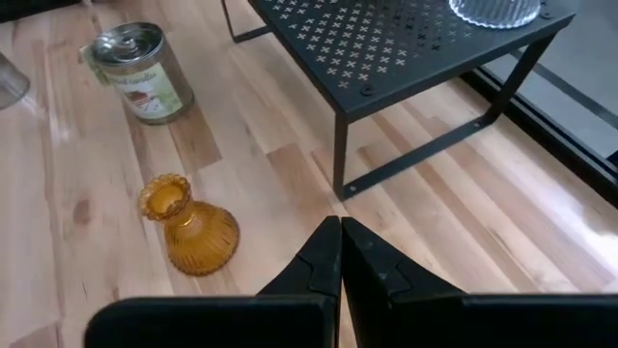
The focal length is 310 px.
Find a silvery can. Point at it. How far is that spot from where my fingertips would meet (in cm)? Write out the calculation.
Where the fingertips would meet: at (345, 228), depth ~ 10.9 cm
Silvery can: at (129, 57), depth ~ 31.4 cm
Forward = object depth - fingertip depth = 31.4 - 10.9 = 20.5 cm
Right of the fingertips ~ -19.8 cm
Down from the fingertips ~ -13.7 cm
Straight-line distance = sqrt(forward**2 + right**2 + down**2) = sqrt(20.5**2 + (-19.8)**2 + (-13.7)**2) = 31.6 cm
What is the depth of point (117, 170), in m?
0.35
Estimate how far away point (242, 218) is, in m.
0.31
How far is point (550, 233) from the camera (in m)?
0.29
